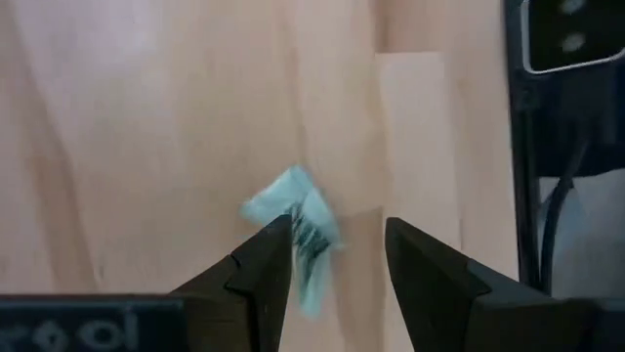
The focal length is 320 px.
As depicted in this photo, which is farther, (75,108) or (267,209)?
(267,209)

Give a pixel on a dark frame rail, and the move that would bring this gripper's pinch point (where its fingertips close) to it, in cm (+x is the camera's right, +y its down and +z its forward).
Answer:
(528, 205), offset (13.1, -0.1, 9.7)

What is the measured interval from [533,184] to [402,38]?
0.427 feet

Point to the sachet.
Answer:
[298,230]

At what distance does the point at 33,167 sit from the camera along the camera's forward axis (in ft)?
0.32

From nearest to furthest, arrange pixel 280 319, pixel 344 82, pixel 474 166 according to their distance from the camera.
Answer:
pixel 280 319 → pixel 344 82 → pixel 474 166

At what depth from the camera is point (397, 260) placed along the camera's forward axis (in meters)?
0.09

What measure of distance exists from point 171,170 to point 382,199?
9.8 centimetres

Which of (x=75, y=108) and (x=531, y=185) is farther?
(x=531, y=185)

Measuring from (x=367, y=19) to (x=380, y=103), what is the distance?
0.04 m

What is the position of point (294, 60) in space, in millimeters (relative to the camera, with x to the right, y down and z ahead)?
(-9, -50, 134)

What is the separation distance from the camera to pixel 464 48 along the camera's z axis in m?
0.18

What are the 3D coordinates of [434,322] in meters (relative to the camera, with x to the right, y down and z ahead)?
(0.027, 0.033, 0.072)

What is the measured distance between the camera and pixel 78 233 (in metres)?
0.10

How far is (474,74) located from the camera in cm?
18.8

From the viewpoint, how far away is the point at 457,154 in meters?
0.18

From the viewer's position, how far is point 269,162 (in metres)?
0.13

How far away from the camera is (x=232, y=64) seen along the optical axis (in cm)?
12.2

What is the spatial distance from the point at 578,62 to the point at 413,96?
0.11m
